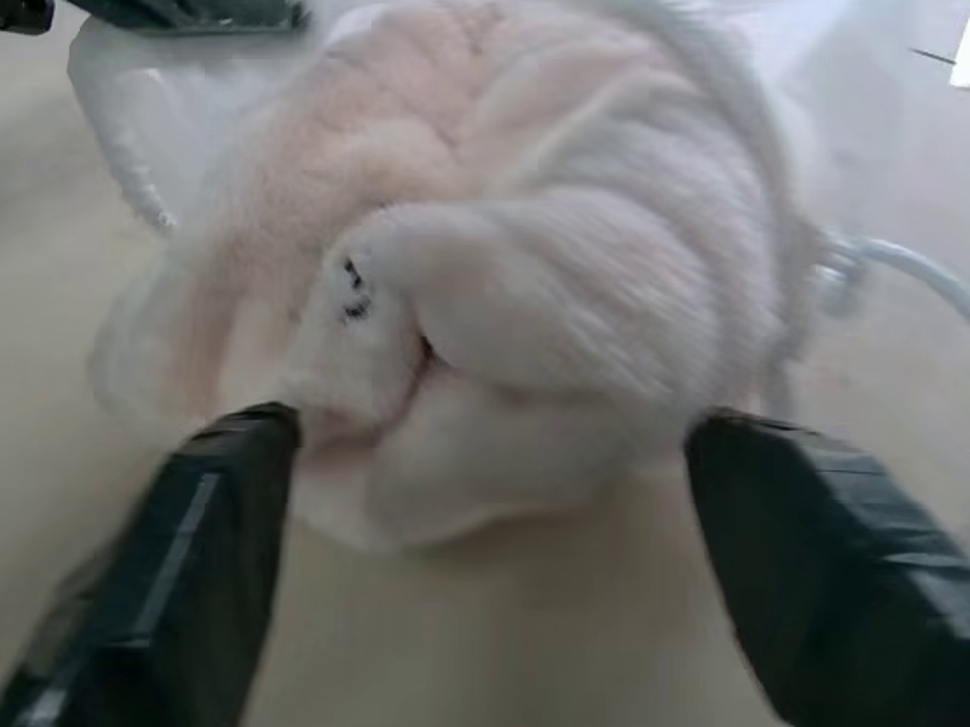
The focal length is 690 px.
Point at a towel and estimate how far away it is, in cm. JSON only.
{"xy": [486, 242], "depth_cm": 8.4}
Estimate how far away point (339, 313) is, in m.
0.10
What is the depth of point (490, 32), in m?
0.12
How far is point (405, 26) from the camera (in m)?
0.12
